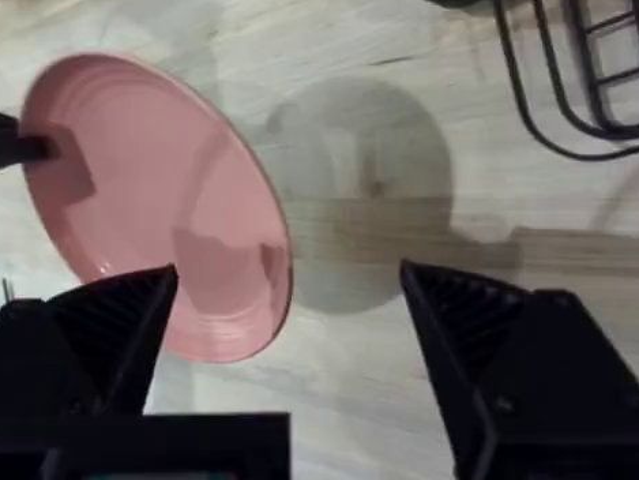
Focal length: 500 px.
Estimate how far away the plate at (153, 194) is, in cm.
25.1
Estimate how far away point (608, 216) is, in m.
0.261
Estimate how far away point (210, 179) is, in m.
0.233
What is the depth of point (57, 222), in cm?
30.1
